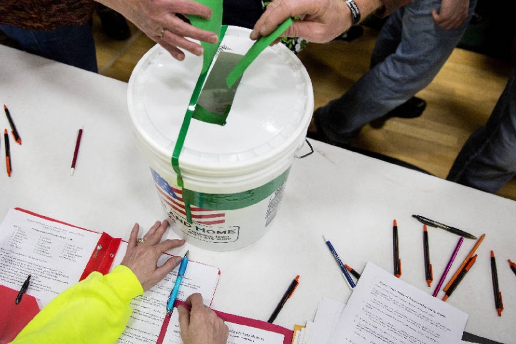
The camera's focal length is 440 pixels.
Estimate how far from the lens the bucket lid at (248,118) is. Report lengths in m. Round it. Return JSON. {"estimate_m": 0.65}
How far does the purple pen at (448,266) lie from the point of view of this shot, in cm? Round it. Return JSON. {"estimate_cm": 84}
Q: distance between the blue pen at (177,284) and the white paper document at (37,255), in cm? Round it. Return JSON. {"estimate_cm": 27}
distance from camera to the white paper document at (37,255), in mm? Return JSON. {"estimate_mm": 823}
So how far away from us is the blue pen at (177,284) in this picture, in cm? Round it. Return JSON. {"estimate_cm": 79}
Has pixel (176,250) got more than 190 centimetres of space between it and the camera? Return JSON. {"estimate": false}
